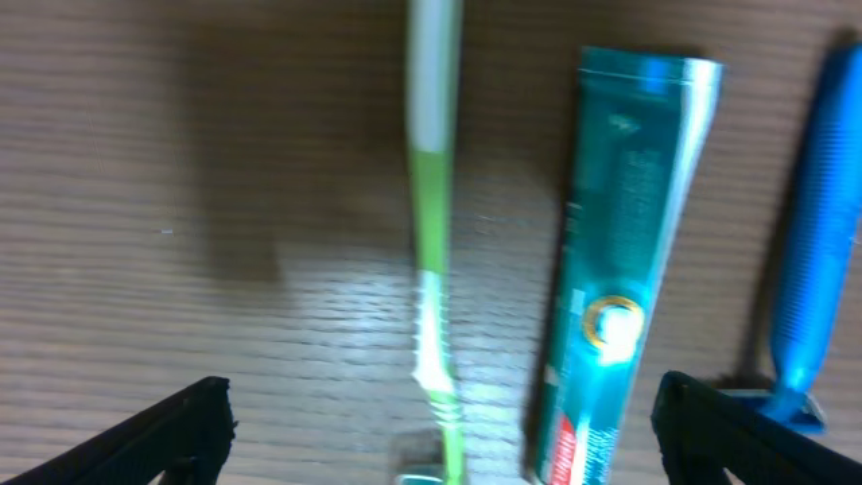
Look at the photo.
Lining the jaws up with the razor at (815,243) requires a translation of 105 mm right and 20 mm up.
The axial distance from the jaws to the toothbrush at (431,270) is 34 mm.
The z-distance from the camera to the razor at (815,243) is 118 mm.
